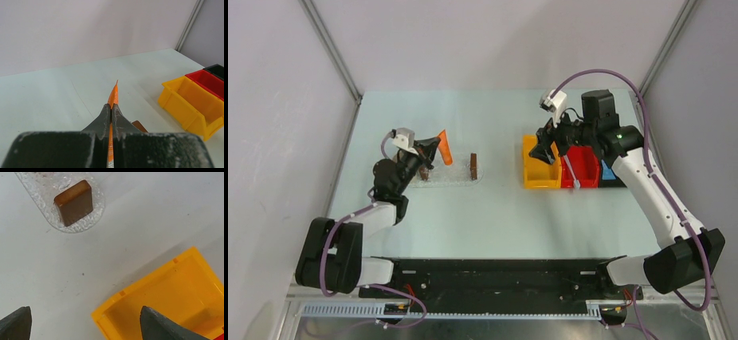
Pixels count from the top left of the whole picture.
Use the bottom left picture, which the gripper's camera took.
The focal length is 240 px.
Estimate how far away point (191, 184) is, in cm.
43.6
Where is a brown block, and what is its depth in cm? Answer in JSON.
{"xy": [73, 201], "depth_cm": 36.4}
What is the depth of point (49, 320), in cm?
41.2
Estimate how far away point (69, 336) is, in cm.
40.5
